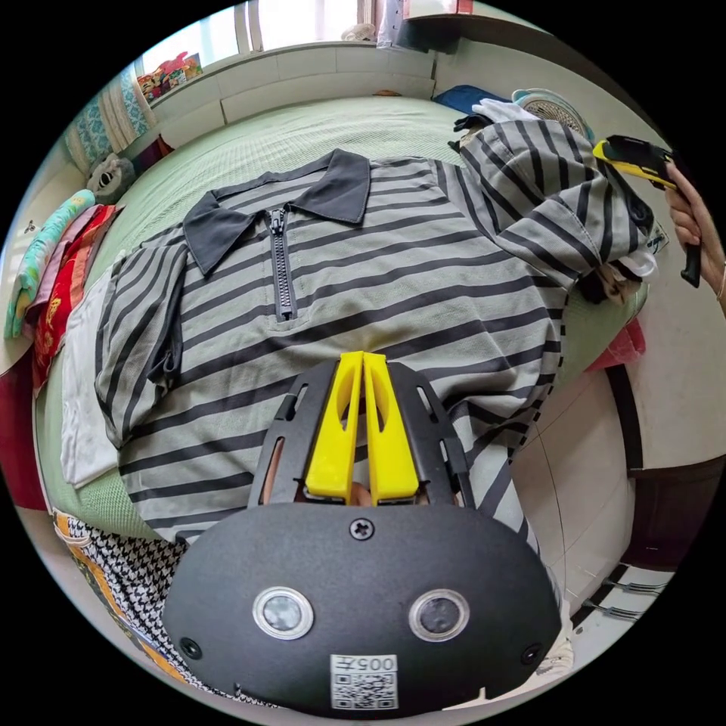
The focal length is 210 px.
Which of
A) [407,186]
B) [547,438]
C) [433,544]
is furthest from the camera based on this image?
[547,438]

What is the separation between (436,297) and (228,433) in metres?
0.23

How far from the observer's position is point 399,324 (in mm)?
176

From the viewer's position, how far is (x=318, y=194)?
0.724 ft

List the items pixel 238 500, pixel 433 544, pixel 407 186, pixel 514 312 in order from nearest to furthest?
pixel 433 544 → pixel 238 500 → pixel 514 312 → pixel 407 186

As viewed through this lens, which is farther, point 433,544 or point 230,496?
point 230,496

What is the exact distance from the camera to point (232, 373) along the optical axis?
0.17 m

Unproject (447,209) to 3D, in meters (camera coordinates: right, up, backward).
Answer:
(0.107, 0.205, -0.220)

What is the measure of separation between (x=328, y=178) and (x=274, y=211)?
95 millimetres

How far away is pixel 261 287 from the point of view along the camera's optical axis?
0.19 meters

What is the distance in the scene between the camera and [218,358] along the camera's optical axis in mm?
175

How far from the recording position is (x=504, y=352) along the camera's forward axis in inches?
7.19

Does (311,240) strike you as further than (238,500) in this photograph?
Yes

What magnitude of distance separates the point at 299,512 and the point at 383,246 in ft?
0.75

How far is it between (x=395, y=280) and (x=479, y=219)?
0.567ft

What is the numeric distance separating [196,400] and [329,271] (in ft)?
0.60

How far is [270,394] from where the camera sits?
170 millimetres

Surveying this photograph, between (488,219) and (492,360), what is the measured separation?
8.20 inches

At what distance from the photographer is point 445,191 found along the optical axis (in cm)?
23.1

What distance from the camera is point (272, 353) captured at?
17.4 cm

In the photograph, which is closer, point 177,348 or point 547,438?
point 177,348

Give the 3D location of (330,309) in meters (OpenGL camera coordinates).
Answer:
(-0.030, 0.050, -0.180)

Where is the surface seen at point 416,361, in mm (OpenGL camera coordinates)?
(43, 5, -175)
